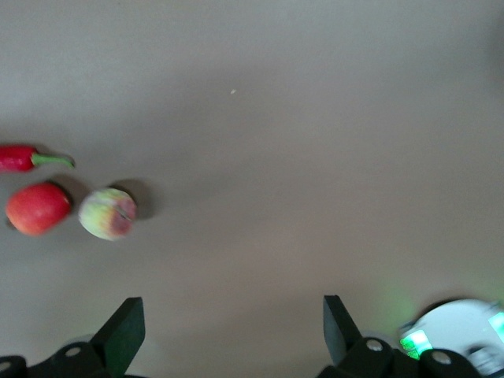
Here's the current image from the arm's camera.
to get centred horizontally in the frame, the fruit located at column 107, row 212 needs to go right.
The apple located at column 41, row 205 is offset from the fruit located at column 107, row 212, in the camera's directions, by 0.090 m to the left, 0.011 m up and 0.010 m back.
